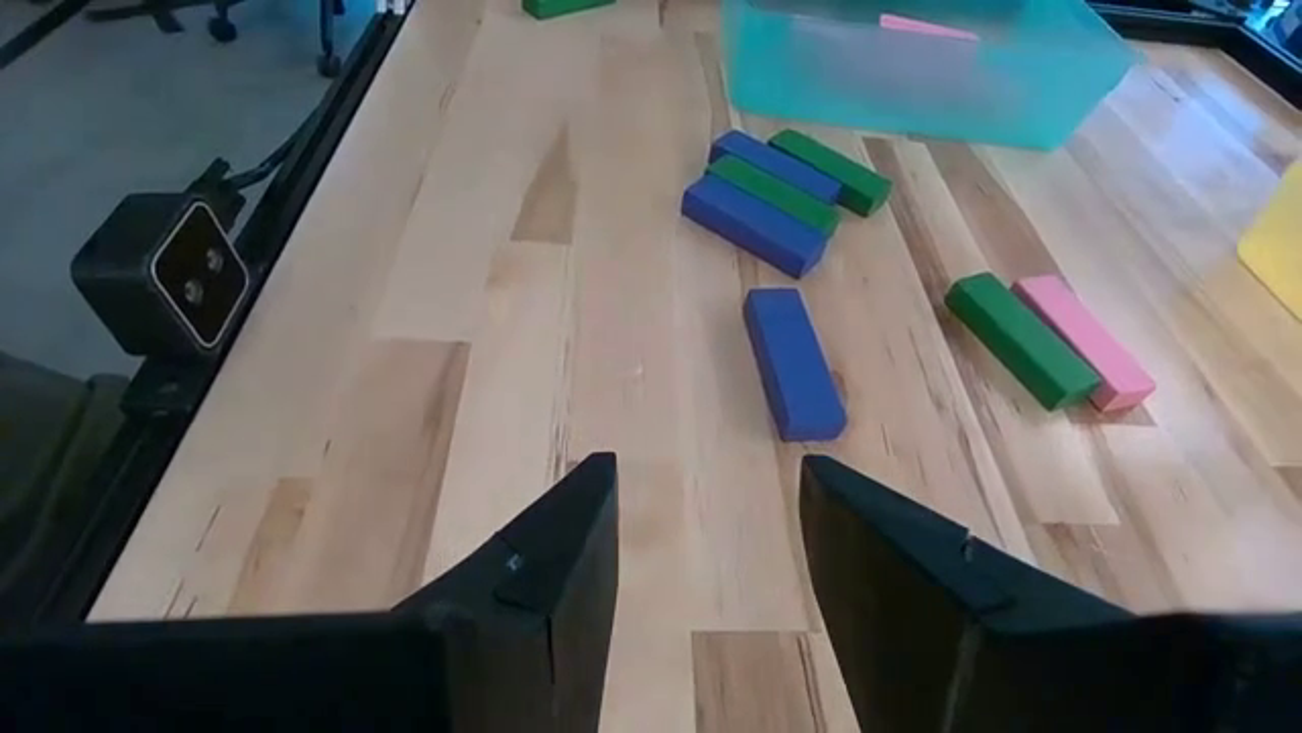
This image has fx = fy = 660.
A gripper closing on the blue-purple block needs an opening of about 28 millimeters.
